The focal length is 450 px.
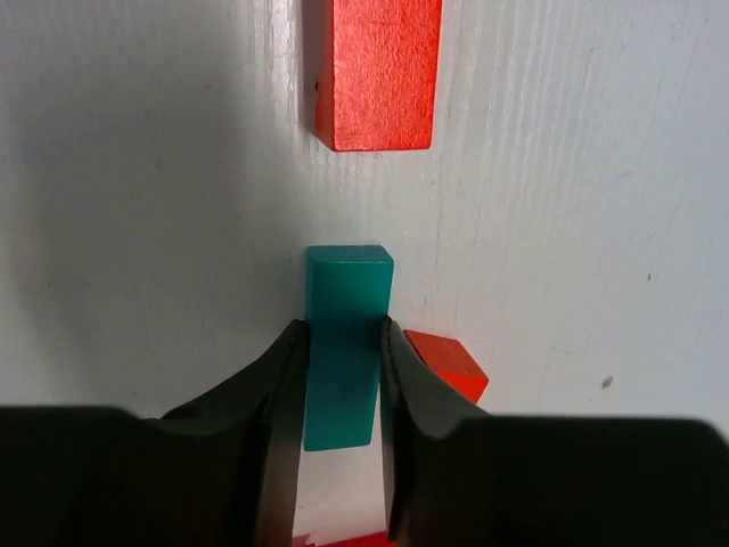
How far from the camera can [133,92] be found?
0.355ft

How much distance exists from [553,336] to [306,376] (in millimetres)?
107

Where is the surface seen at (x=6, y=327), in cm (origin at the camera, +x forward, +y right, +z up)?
(12.4, -10.1, -1.3)

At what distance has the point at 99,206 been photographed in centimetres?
11.7

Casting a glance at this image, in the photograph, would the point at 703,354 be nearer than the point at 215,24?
No

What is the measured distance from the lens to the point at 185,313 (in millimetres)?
137

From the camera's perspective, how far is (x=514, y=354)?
0.183 metres

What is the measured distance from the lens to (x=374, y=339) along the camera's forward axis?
0.472 ft

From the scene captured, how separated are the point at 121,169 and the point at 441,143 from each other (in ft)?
0.294

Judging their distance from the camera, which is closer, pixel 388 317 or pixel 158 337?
pixel 158 337

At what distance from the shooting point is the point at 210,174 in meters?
0.121

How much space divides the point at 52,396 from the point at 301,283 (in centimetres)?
8.4

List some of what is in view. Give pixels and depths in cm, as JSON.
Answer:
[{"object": "red bar", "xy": [379, 72], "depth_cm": 9.8}, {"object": "teal block", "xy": [346, 308], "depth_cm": 13.6}]

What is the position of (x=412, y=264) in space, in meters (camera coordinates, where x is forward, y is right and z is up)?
(0.152, 0.016, 0.005)

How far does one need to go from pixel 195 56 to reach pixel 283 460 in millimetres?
97

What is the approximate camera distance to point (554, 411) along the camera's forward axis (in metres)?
0.207

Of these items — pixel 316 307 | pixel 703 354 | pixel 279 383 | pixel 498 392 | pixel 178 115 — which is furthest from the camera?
pixel 703 354

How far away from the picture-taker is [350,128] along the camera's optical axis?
0.101m
